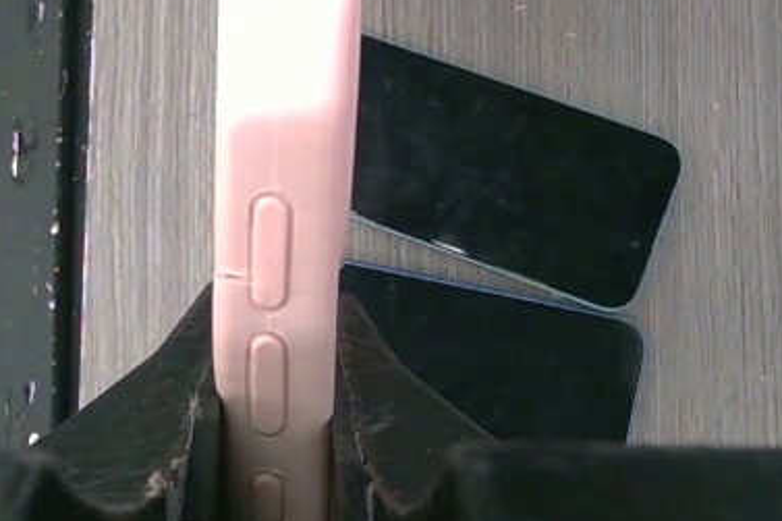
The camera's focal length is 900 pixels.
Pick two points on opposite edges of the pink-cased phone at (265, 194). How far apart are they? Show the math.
Real size: about 1.2 cm
Edges: (216, 193), (349, 197)
Size in pixels = sqrt((349 - 216)^2 + (197 - 193)^2) = 133 px
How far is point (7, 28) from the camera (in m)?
0.375
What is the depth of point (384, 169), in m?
0.353
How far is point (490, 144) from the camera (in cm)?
34.9
